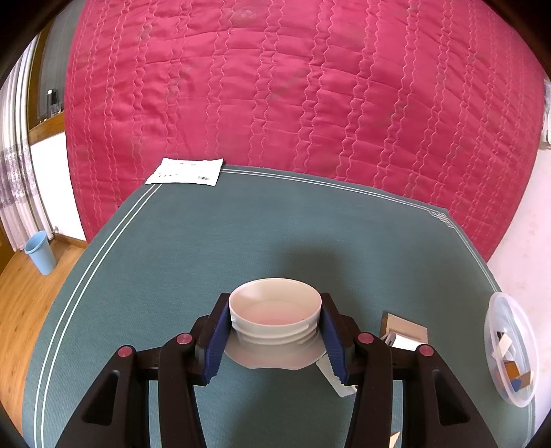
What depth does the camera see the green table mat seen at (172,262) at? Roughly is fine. Roughly 227 mm
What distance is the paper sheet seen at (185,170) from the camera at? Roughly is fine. Roughly 390 mm
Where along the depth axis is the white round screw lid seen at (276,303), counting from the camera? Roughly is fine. Roughly 113 mm
